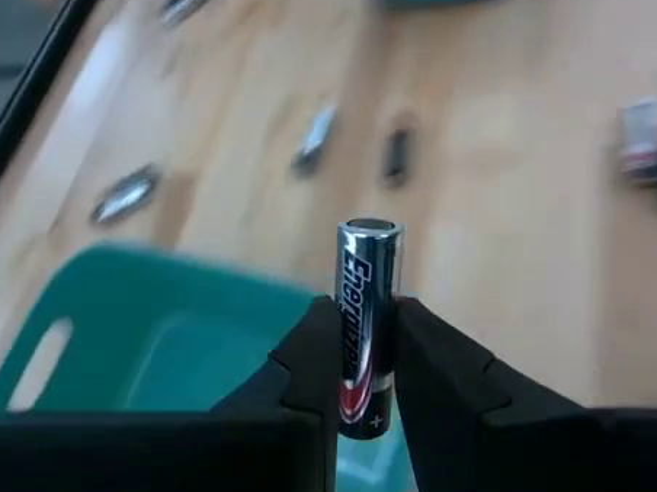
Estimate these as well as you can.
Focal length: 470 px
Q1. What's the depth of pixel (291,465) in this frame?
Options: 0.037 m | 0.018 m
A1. 0.037 m

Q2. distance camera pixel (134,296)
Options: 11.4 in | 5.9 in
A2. 11.4 in

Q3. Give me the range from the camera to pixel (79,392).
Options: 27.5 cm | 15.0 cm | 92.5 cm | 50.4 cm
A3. 27.5 cm

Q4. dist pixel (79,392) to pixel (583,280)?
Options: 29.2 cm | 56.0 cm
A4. 29.2 cm

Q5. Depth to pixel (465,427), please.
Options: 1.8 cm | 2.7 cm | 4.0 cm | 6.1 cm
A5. 6.1 cm

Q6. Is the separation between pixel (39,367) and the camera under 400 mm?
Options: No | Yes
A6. Yes

